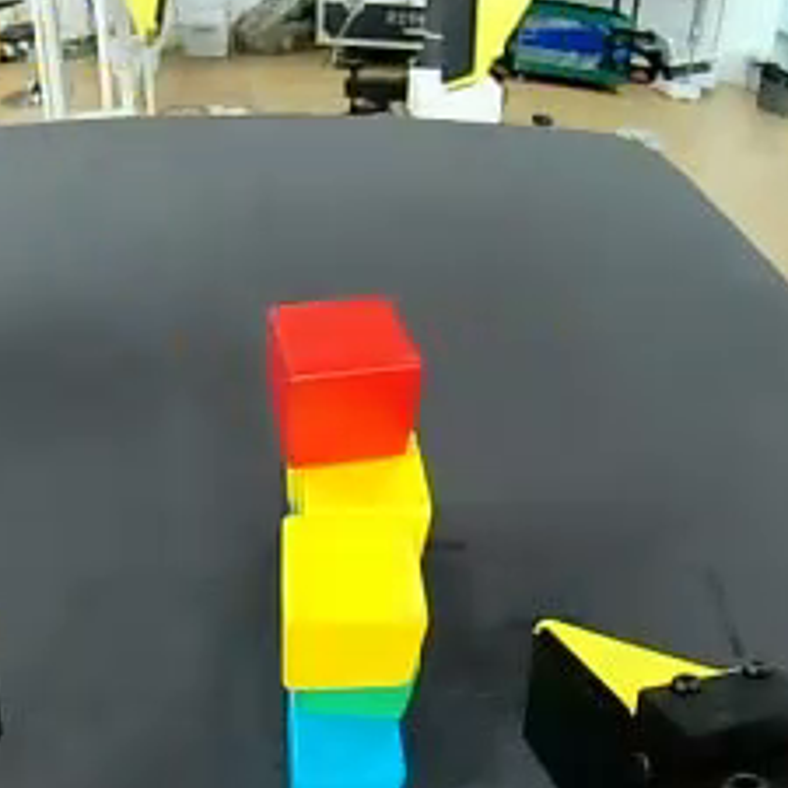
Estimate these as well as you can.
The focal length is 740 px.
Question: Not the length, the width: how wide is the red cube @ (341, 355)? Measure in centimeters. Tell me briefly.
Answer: 3.3 centimetres, roughly.

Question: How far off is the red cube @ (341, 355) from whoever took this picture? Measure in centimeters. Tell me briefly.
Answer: 17.0 centimetres from the camera.

